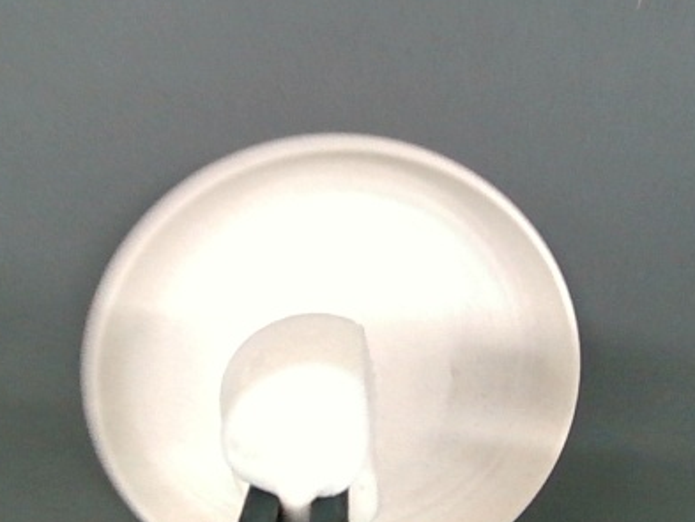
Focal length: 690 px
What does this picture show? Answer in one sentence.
It shows a gripper's dark tips at a rounded white object over a pale round dish on a grey surface.
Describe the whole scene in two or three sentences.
A round, pale dish with a raised rim sits on a plain dark grey surface. A smooth, rounded white object is near the bottom of the dish, with the dark tips of a gripper just below it. Bright light washes out part of the dish and the object.
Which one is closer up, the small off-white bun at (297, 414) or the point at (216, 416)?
The small off-white bun at (297, 414)
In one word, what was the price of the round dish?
Unknown
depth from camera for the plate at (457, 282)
28.8 cm
